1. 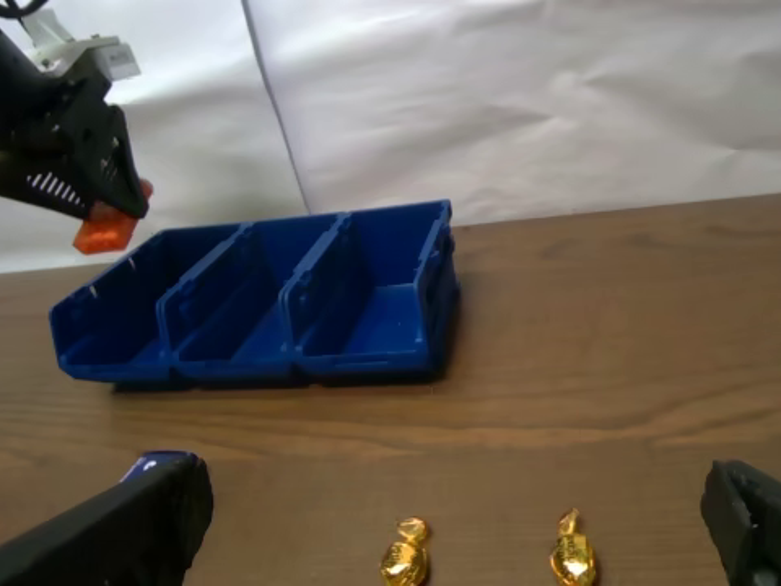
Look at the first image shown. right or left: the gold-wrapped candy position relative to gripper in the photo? right
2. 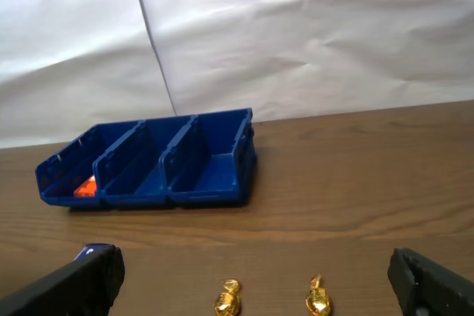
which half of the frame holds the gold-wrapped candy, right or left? right
